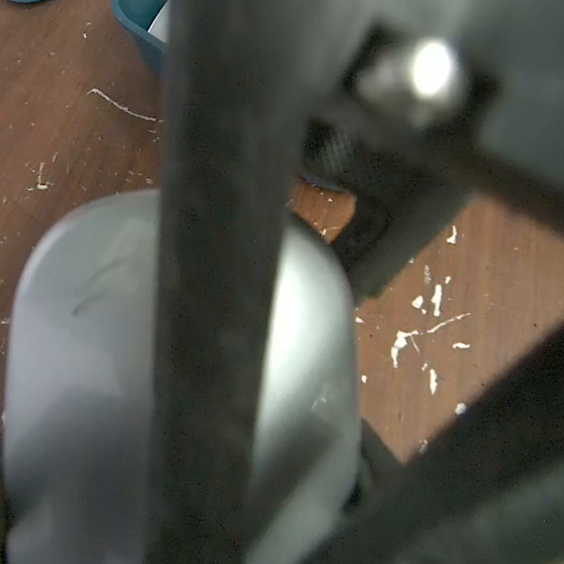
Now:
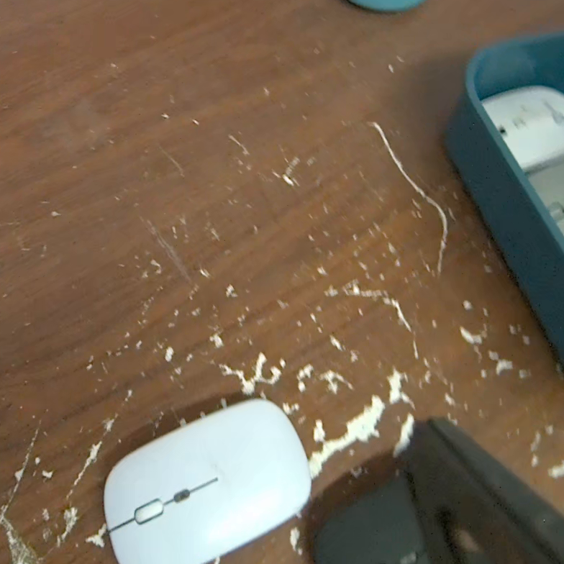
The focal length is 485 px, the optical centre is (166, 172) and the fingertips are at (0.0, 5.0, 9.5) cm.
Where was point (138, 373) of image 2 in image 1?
out of view
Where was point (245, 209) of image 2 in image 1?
[17, 238]
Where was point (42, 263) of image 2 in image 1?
out of view
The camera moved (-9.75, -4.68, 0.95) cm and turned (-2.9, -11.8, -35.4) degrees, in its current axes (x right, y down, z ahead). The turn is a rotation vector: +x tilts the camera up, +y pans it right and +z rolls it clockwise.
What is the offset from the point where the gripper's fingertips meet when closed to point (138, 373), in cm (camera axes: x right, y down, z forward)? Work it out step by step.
Same point in image 1: out of view, so can't triangulate
Depth by eye: about 30.1 cm
Right of the camera: about -1.7 cm
Down from the camera: about 11.7 cm
From the fingertips = (right, down, depth) - fingertips = (-1.7, 11.7, 30.1) - (0.0, 5.0, 9.5) = (-1.7, 6.7, 20.6) cm
Between the fingers? no
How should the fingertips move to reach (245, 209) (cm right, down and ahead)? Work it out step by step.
Same point in image 1: (17, 238)
Lens distortion: small
Without the rotation = (17, 238) rotated by (2.9, 11.8, 35.4) degrees = (113, 147)
Shift in x = 113 - 245 = -132 px
Pixels from centre = 113 - 166 = -53 px
Depth = (focal length * move right - pixels from centre * move ahead) / shift = (485 * (-9.75) - (-53) * 0.95) / (-132) = (-4728.75 - (-50.35)) / (-132) = -4678.4 / (-132) = 35.4 cm
Right of the camera = (x - centre x) * depth / focal length = (245 - 166) * 35.4 / 485 = 5.8 cm
Down from the camera = (y - centre y) * depth / focal length = (209 - 172) * 35.4 / 485 = 2.7 cm
From the fingertips = (right, down, depth) - fingertips = (5.8, 2.7, 35.4) - (0.0, 5.0, 9.5) = (5.8, -2.3, 25.9) cm
Between the fingers? no
